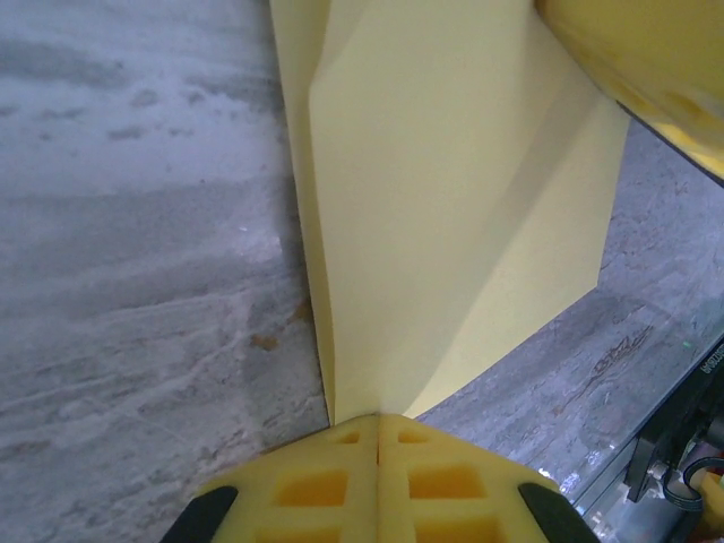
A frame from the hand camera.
**Question:** Which is further off, point column 535, row 229 or point column 520, row 65? Use a full sentence.
**Answer:** Given point column 535, row 229 and point column 520, row 65, the farther one from the lens is point column 535, row 229.

**Question:** Which is further off, point column 477, row 256 or point column 692, row 24? Use a full sentence.
**Answer:** Given point column 477, row 256 and point column 692, row 24, the farther one from the lens is point column 477, row 256.

**Question:** Which is further off, point column 593, row 387 or point column 665, row 166? Use a full sentence.
**Answer:** Given point column 593, row 387 and point column 665, row 166, the farther one from the lens is point column 593, row 387.

**Question:** Q: distance between point column 520, row 65 and point column 665, row 166, in centimeters? Roughly is fine. Use a full sentence.
**Answer:** From point column 520, row 65 to point column 665, row 166 it is 9 centimetres.

**Question:** Say the depth of point column 424, row 242. (Unit: centimeters) Roughly is fine. Use a full sentence.
**Answer:** The estimated depth of point column 424, row 242 from the camera is 8 centimetres.

**Question:** Measure point column 692, row 24 to point column 535, row 229, straight line. (Unit: centimeters) Roughly is fine. Use a full sentence.
**Answer:** Measured in 3D, the distance from point column 692, row 24 to point column 535, row 229 is 5 centimetres.

**Question:** Q: distance between point column 424, row 242 and point column 593, row 387, in centimeters? Roughly is fine. Use a full sentence.
**Answer:** The straight-line distance between point column 424, row 242 and point column 593, row 387 is 13 centimetres.

